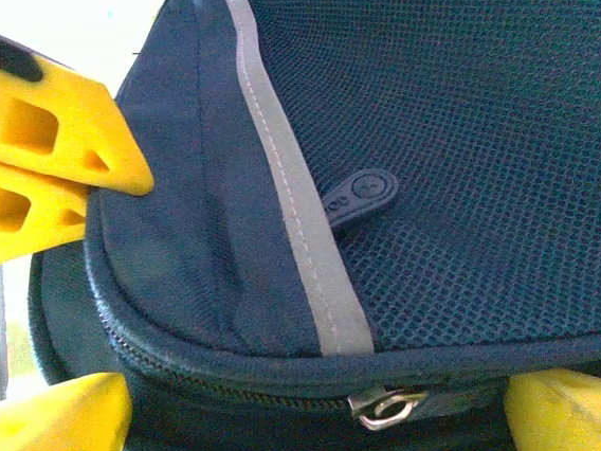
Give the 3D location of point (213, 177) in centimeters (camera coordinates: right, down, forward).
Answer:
(-2.3, -1.3, 11.1)

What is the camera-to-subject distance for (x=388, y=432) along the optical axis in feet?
0.287

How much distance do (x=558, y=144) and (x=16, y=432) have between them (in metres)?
0.120

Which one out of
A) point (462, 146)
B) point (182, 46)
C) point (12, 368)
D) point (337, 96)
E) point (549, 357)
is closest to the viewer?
point (549, 357)

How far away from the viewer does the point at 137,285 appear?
0.286ft

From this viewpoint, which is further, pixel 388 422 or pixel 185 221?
pixel 185 221

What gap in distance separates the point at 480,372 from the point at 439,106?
0.223 feet

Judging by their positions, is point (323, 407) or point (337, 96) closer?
point (323, 407)

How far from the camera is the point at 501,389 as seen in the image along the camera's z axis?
3.39 inches

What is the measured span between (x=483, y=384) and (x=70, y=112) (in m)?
0.110

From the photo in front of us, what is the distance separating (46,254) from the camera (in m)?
0.121

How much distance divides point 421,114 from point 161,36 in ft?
0.373

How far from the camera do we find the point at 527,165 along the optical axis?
0.092 metres

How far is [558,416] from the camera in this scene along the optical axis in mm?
72

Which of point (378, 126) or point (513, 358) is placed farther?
point (378, 126)

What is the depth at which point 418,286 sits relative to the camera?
0.083 meters

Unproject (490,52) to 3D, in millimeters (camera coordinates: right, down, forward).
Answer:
(49, -45, 105)

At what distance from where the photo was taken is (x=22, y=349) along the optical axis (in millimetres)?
348

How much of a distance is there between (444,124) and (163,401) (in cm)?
9.5

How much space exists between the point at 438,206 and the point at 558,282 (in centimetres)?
2.9

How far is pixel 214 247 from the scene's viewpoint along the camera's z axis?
0.095m

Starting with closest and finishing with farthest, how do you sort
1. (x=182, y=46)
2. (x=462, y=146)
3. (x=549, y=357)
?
(x=549, y=357) → (x=462, y=146) → (x=182, y=46)

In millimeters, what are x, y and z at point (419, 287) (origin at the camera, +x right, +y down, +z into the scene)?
(24, 12, 83)
